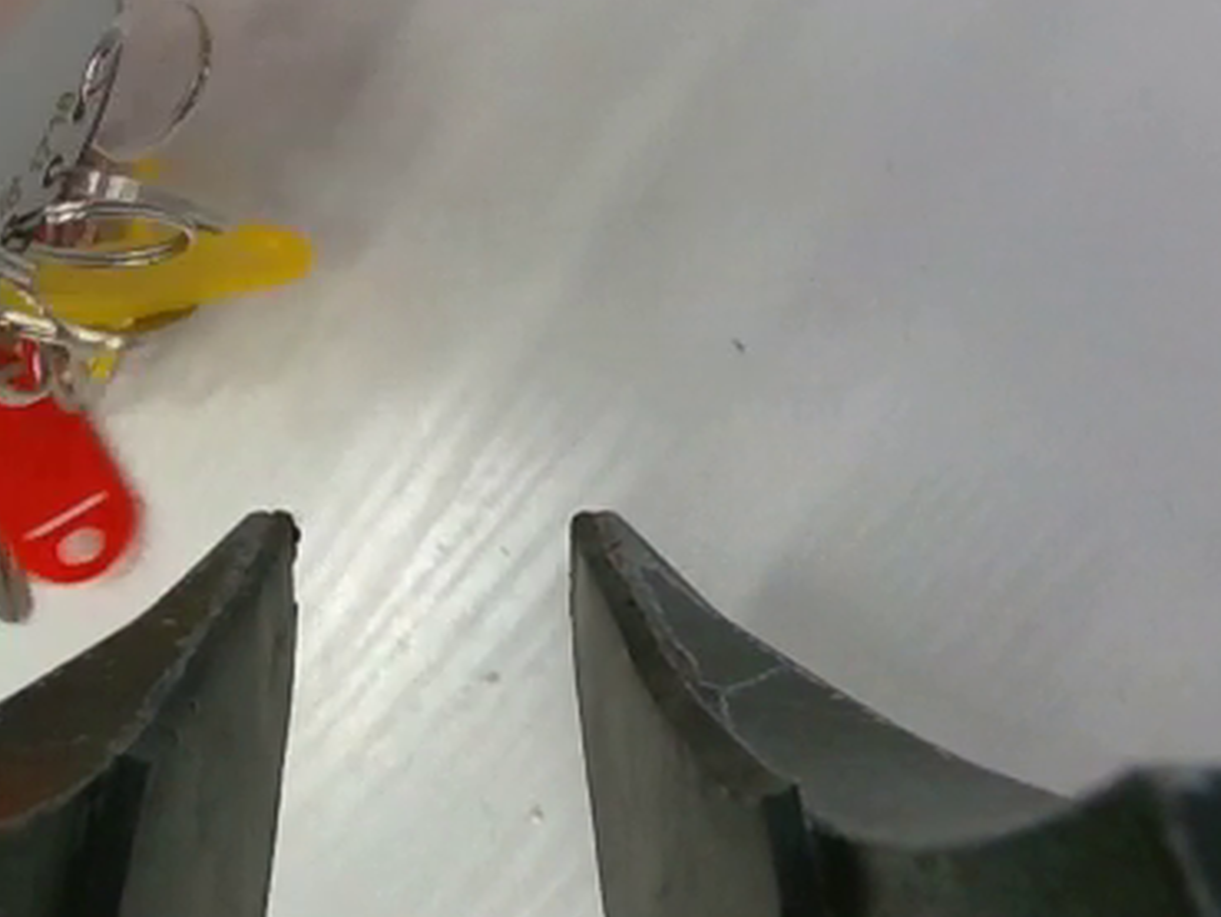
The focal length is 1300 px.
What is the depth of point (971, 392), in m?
0.174
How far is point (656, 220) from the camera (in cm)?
19.2
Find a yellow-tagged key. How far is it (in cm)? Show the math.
Pixel: (239, 259)
Edge pixels: (42, 297), (307, 260)
Size in pixels = √((307 − 42)² + (297 − 260)²) = 268 px
Real size ≈ 4.2 cm
Distance = focal length × real size / size in pixels = 1300 × 4.2 / 268 = 20.4 cm
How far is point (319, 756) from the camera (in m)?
0.203
